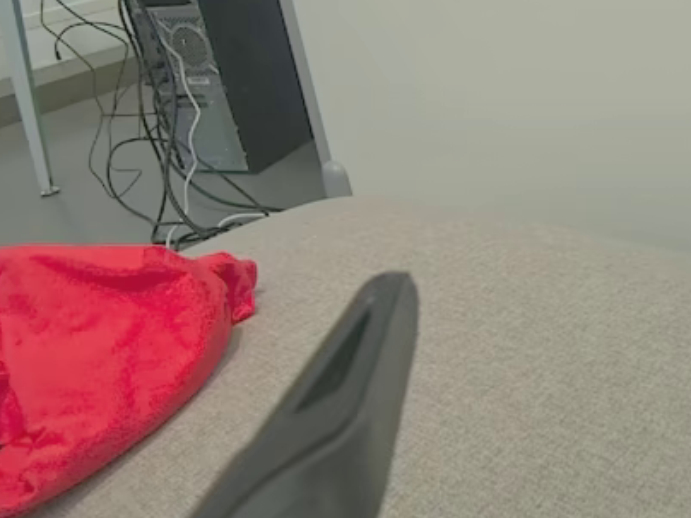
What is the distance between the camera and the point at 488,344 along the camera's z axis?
1.375ft

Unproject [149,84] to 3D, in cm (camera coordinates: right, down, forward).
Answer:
(-40.0, -37.0, 193.2)

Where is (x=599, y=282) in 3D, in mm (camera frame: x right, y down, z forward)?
(140, 14, 464)

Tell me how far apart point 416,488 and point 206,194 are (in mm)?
1592

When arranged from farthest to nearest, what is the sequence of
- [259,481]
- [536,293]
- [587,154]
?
1. [587,154]
2. [536,293]
3. [259,481]

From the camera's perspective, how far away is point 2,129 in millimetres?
2741

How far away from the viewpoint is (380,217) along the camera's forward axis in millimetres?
629

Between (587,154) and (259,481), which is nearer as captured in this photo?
(259,481)

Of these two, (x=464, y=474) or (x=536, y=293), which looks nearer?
(x=464, y=474)

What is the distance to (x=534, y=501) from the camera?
311 mm

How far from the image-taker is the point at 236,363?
462mm

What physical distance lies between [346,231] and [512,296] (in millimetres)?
181

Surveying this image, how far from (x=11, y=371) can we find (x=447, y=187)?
639 mm

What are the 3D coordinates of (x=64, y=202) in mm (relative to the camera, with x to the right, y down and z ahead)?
(-589, -126, 2037)

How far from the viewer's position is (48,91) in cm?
280.4

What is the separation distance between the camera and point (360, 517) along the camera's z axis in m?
0.087

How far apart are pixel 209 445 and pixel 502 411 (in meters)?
0.129

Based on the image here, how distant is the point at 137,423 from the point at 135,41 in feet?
5.208

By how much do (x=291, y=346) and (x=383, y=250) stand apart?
0.121 meters

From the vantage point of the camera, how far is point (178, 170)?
6.564 feet

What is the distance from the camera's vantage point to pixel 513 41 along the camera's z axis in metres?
0.838

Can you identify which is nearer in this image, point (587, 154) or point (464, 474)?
point (464, 474)

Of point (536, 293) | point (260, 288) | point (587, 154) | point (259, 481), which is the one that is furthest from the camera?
point (587, 154)
